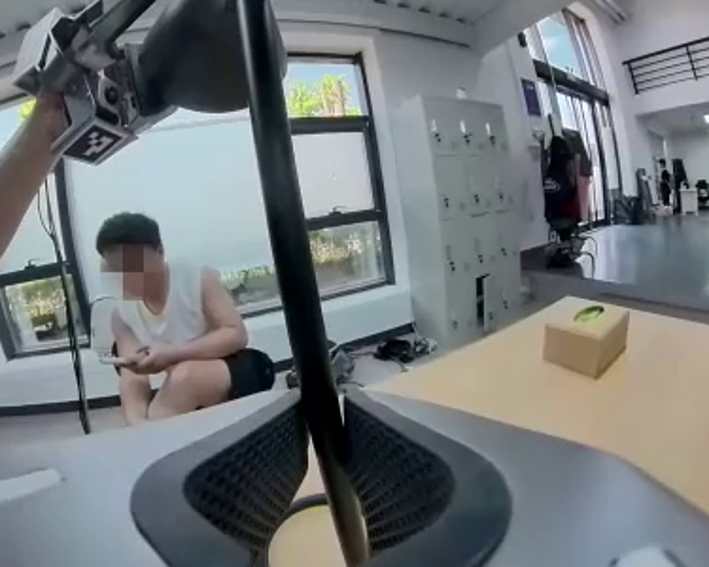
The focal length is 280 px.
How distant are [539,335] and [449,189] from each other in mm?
1465

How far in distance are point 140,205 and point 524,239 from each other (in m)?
3.657

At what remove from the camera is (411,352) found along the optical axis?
2079mm

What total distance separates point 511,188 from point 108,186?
314.1 centimetres

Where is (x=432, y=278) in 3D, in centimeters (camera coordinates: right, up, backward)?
(56.8, 2.9, -208.6)

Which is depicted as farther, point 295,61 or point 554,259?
point 554,259

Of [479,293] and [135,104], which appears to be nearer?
[135,104]

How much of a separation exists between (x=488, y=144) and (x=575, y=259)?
5.374 feet

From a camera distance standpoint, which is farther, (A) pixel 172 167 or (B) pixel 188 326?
(A) pixel 172 167

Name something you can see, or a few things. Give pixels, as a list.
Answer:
- slim dark stem (282, 265)

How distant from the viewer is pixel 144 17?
1.111 meters

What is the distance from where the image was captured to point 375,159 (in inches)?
93.36

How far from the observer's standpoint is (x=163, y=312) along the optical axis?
0.847m

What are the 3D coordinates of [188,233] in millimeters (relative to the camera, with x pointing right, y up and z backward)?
(-1255, 360, -1922)

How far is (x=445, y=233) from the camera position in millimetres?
1898

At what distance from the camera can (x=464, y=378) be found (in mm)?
529

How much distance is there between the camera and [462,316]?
2083 mm

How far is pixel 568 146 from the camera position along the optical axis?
6.943 feet
